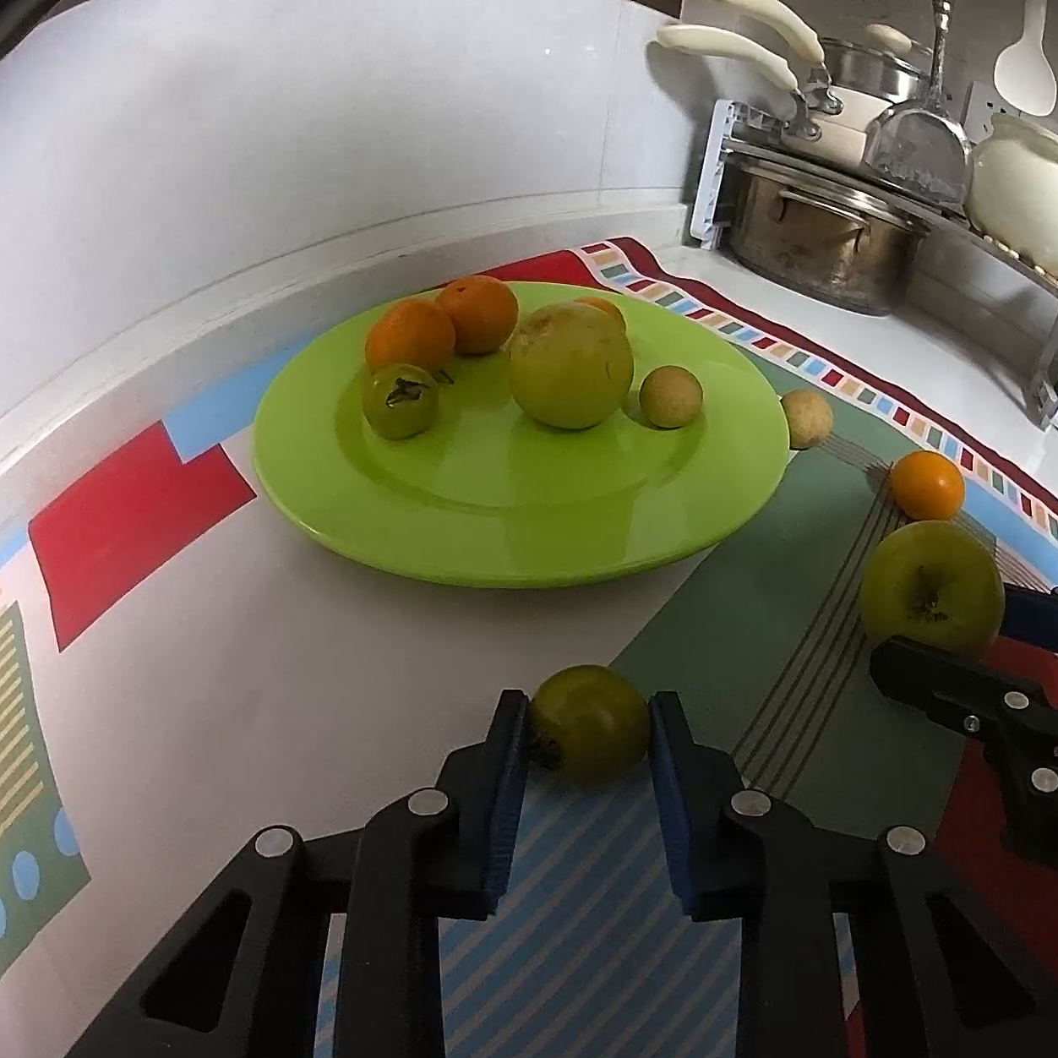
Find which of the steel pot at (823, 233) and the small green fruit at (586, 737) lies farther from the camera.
the steel pot
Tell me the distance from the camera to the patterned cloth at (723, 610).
157 mm
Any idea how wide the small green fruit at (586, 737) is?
26 mm
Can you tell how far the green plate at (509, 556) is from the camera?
141 mm
